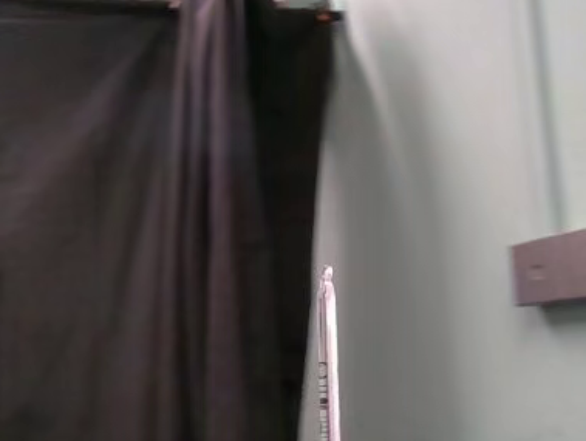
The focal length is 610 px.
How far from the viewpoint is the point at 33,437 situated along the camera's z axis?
108.7cm

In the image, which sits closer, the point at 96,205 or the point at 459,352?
the point at 459,352

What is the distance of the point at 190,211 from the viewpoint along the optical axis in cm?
106.8

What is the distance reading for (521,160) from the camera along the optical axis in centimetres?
89.1

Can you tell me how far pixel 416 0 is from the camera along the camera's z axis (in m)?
1.17

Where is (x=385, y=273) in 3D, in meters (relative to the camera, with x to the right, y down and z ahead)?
(0.180, 0.104, 1.183)

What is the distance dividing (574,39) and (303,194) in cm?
63.8

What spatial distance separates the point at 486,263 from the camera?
36.96 inches

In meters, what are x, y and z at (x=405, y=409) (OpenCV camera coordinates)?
(0.207, 0.346, 1.090)

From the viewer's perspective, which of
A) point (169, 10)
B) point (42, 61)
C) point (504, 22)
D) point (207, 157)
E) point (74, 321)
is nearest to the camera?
point (504, 22)

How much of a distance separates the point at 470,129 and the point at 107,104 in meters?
0.72

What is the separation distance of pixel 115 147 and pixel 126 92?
0.401 ft

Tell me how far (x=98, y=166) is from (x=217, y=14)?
0.38 meters

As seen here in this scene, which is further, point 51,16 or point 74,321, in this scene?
point 51,16

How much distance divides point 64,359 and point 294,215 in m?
0.54

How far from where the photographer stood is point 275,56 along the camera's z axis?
133.6cm

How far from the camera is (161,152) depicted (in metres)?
1.26

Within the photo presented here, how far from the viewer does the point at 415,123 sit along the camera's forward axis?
113.9 centimetres

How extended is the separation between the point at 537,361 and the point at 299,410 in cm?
52.5

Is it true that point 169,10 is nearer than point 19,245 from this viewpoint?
No

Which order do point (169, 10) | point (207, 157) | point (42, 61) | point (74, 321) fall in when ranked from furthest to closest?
1. point (169, 10)
2. point (42, 61)
3. point (74, 321)
4. point (207, 157)

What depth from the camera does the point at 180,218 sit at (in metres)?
1.11

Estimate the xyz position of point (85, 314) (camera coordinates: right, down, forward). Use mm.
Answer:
(-400, 183, 1164)
